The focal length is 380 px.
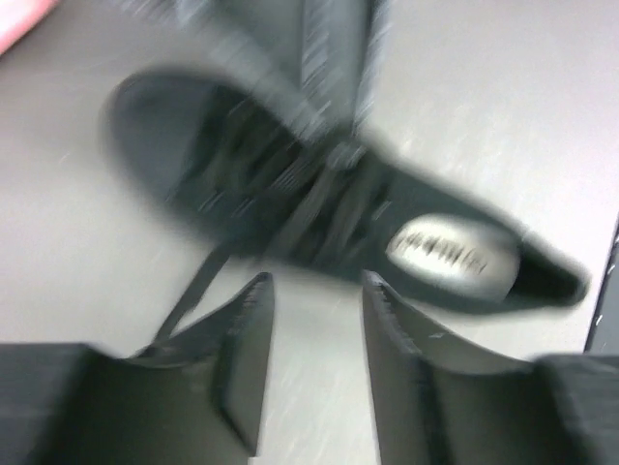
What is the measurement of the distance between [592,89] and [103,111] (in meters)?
0.314

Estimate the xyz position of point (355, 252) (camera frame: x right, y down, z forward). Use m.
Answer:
(0.018, 0.009, 0.170)

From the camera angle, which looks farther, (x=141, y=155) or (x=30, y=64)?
(x=30, y=64)

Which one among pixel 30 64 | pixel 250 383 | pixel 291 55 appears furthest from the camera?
pixel 30 64

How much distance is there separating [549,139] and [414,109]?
3.66 inches

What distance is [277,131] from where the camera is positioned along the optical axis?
18.6 cm

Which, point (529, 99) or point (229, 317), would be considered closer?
point (229, 317)

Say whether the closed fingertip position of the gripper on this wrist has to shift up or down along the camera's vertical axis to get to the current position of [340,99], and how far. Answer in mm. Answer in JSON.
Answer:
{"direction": "up", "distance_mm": 71}

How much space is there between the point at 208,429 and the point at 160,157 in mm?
157

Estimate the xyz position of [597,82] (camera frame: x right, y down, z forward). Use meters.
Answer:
(0.188, -0.100, 0.248)

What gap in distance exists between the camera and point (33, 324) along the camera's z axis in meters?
0.224

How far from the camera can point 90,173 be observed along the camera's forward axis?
8.92 inches

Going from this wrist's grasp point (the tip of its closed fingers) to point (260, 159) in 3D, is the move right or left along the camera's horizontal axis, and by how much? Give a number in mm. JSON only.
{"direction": "left", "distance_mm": 27}

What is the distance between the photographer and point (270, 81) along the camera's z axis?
13.4 centimetres

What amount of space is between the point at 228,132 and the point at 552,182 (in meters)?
0.209

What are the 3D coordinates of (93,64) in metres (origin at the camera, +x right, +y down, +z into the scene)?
(-0.134, -0.102, 0.227)

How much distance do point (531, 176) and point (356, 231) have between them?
0.490 feet

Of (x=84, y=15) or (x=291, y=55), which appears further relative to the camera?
(x=84, y=15)

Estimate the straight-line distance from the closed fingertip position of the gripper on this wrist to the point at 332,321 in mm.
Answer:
95

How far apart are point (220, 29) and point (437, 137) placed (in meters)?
0.163

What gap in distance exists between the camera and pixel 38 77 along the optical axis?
0.225m

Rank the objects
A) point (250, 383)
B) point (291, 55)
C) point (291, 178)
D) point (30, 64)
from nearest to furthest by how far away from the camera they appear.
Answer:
1. point (250, 383)
2. point (291, 55)
3. point (291, 178)
4. point (30, 64)

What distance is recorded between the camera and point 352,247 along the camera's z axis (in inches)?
6.68

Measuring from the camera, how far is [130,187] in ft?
0.748

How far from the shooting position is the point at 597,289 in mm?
248

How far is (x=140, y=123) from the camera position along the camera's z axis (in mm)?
189

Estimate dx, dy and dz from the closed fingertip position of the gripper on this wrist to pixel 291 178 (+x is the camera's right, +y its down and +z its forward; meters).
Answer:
(-0.012, -0.045, 0.031)
